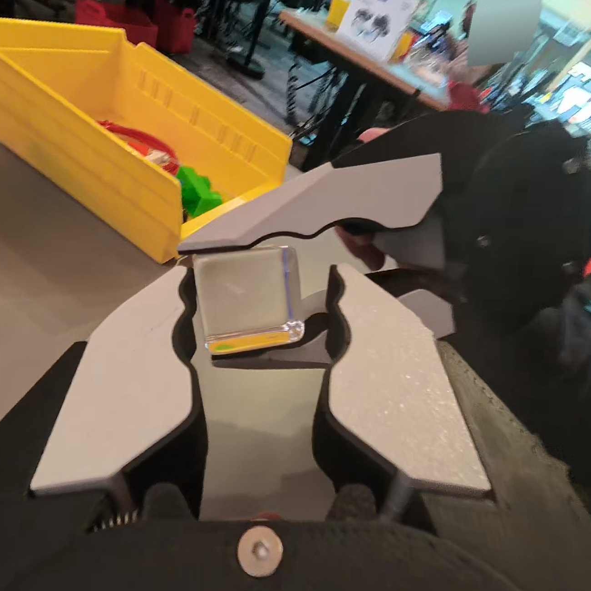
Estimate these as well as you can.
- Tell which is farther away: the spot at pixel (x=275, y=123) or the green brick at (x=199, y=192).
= spot at pixel (x=275, y=123)
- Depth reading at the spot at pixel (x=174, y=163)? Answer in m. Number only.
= 0.463
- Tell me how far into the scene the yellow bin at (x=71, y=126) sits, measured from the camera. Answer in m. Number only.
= 0.302
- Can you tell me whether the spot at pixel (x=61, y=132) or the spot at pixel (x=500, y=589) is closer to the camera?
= spot at pixel (x=500, y=589)
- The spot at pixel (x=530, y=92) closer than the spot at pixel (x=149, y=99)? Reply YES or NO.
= NO
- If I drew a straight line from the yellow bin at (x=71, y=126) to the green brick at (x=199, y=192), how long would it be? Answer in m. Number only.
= 0.139
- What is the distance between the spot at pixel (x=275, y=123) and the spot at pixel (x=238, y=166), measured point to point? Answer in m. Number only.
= 2.688
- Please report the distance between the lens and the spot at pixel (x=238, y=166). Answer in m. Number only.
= 0.478
